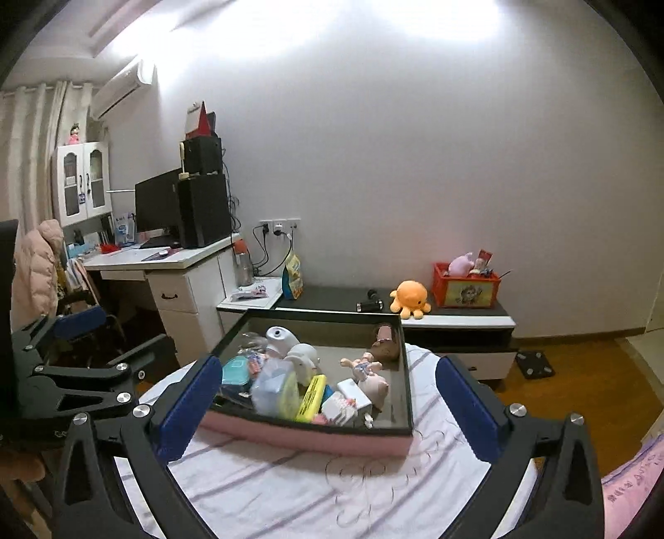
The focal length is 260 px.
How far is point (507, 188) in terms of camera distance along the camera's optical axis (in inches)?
41.64

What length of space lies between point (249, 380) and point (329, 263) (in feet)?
3.74

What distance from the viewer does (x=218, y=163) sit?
1206mm

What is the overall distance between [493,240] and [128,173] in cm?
266.4

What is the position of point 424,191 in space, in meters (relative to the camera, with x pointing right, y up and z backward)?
(0.496, 0.473, -1.178)

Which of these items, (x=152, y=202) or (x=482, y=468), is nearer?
(x=482, y=468)

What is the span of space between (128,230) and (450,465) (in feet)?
7.75

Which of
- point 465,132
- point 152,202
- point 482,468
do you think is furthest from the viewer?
point 152,202

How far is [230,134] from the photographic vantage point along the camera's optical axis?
1242 millimetres

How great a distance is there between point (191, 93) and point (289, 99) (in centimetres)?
75.1

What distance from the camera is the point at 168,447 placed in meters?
0.06

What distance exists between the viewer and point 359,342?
17.16 inches

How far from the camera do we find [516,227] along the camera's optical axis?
111.9 centimetres

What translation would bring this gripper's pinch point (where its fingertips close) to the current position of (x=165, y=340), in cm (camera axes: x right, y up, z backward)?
(-10.2, 0.2, -0.5)

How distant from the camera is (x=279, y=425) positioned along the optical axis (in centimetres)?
23.5

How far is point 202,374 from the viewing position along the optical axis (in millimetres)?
96

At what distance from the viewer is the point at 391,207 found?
1.24m

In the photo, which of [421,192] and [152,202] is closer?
[421,192]

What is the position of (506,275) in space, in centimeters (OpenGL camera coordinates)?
(104.5, 5.3, -122.8)

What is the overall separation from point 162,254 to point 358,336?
114.2cm

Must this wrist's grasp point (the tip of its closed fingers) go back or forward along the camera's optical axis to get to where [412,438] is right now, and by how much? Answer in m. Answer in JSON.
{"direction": "forward", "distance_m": 0.085}

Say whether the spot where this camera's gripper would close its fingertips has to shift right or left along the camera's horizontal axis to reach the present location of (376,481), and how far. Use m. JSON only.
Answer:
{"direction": "right", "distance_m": 0.050}

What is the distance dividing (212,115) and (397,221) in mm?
1182

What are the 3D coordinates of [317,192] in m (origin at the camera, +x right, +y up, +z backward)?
(-0.050, 0.485, -1.291)

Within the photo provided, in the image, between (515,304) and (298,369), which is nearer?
(298,369)

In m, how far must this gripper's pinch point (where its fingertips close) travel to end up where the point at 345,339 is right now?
0.32

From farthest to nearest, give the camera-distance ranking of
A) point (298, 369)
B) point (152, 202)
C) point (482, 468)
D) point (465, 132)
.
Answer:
point (152, 202) > point (465, 132) > point (298, 369) > point (482, 468)
